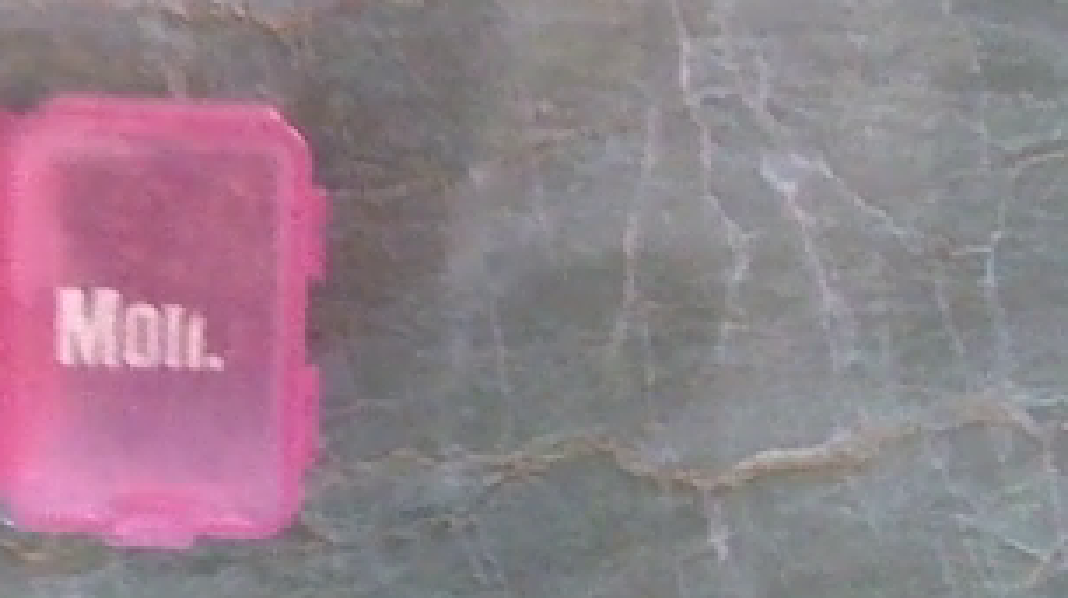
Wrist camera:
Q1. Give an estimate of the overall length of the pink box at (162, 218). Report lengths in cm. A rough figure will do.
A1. About 4 cm

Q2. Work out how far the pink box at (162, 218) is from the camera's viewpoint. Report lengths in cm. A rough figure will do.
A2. About 12 cm

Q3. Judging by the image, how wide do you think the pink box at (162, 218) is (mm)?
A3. About 27 mm

